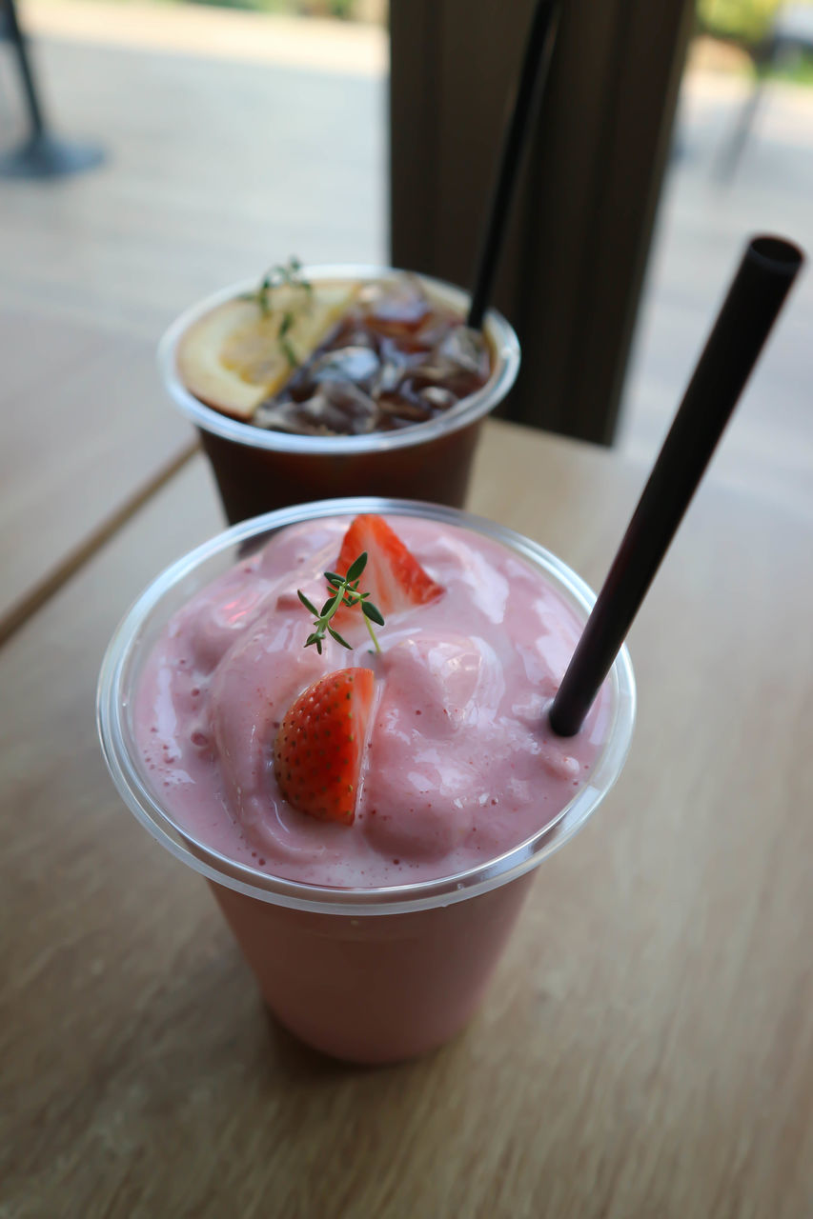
The distance from the camera to pixel (477, 594) is 0.30 m.
From the camera, the lemon slice at pixel (257, 345) is more distant than the black straw at pixel (678, 467) by 0.16 m.
Seen from the camera, pixel (189, 803) lies at a depth of 0.27 m.
In this image, the depth of the clear plastic cup at pixel (352, 932) is roughly 0.27 m.
The picture puts the dark iced drink at a depth of 0.36 m.
As the crow flies, the dark iced drink at pixel (337, 387) to the black straw at pixel (678, 467) is 0.15 m.
Of the two, pixel (602, 189) and the strawberry half at pixel (325, 745), the one nearest the camera is the strawberry half at pixel (325, 745).
The real-world distance between the clear plastic cup at pixel (352, 932) and the strawberry half at pixel (325, 745) is approximately 0.04 m.
